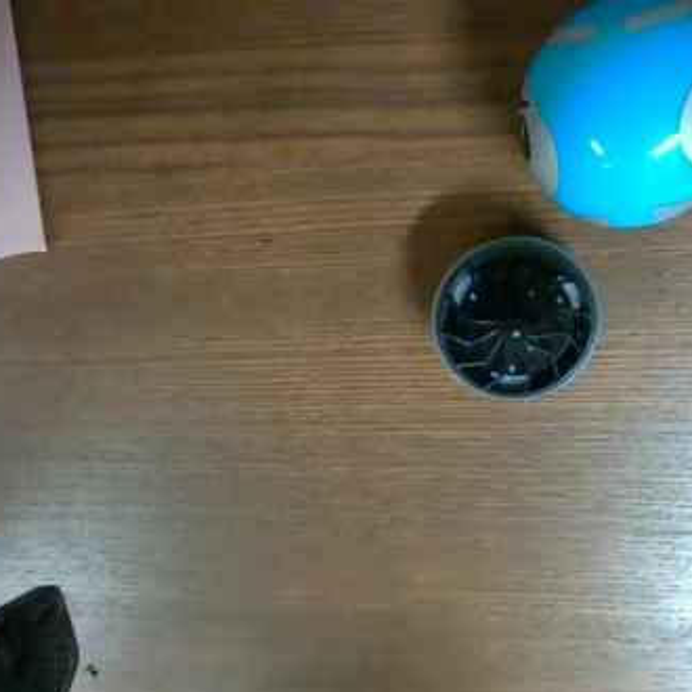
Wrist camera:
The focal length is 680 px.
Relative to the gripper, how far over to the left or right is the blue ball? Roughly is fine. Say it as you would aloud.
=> Six centimetres right
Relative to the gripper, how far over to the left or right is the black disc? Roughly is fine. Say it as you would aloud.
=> Three centimetres right
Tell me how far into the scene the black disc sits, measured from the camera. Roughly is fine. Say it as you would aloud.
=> Twenty-one centimetres
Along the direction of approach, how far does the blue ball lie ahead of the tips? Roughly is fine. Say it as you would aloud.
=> Ten centimetres
